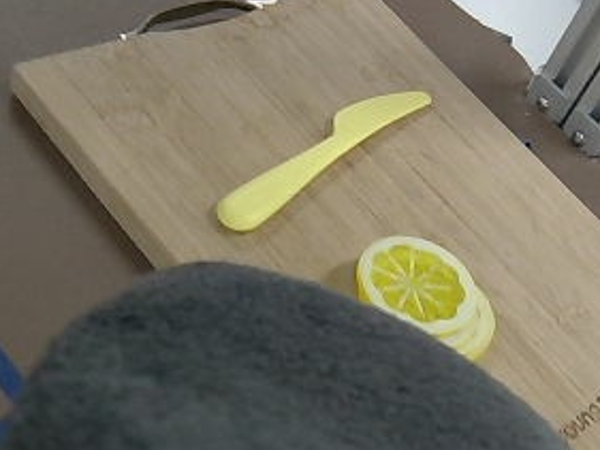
Comparing how far the surface at [71, 24] and the surface at [327, 293] are from the camera, the nearer is the surface at [327, 293].
Comparing how far the surface at [374, 421] and the surface at [88, 216] are from the camera, the nearer is the surface at [374, 421].
The camera sees the surface at [193, 169] at a depth of 19.5 inches.
Taking depth into account, the surface at [193, 169] and the surface at [88, 216] are 2.1 inches apart.
From the viewpoint of this photo, the surface at [402, 293] is 17.9 inches away.
As the crow flies, the surface at [71, 24] to the surface at [374, 421] is 18.6 inches.
